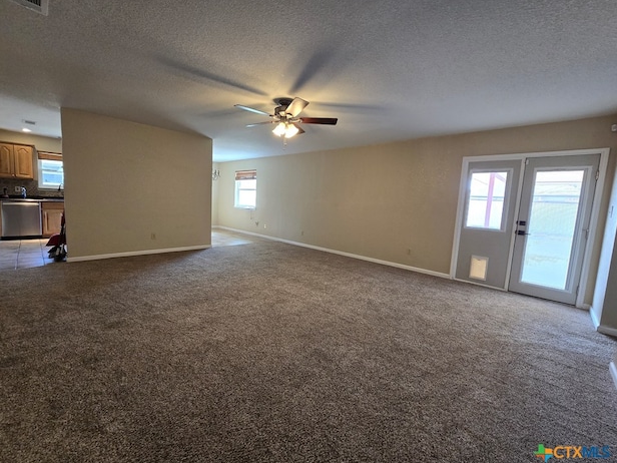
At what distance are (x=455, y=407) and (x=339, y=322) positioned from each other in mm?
1296

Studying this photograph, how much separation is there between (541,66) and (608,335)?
275 centimetres

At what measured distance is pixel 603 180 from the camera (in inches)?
138

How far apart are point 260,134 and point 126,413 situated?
4.80 m

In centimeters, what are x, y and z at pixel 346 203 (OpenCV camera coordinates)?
(84, -62, 635)

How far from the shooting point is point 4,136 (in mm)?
6239

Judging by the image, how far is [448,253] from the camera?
4.83 meters

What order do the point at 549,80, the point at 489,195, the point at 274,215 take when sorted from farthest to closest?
the point at 274,215 > the point at 489,195 > the point at 549,80

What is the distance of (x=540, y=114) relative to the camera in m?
3.57

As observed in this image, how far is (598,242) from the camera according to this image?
3535mm

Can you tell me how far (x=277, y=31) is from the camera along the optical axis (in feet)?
6.81

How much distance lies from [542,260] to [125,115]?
668cm

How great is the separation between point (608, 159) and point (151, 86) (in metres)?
5.50

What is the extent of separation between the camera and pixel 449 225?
15.7 feet

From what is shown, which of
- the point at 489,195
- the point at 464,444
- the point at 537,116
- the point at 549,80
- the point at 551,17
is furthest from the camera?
the point at 489,195

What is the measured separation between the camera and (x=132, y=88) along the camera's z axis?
10.8ft

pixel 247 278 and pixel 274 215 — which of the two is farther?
pixel 274 215

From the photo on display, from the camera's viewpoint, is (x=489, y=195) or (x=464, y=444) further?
(x=489, y=195)

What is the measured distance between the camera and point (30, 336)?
2.27 m

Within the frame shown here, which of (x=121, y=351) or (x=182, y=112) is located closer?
(x=121, y=351)

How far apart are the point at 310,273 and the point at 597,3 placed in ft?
13.2

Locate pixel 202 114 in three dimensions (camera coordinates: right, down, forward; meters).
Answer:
(-1.60, -1.76, 4.23)

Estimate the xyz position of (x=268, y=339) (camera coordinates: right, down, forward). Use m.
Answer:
(-0.35, 0.95, 2.45)
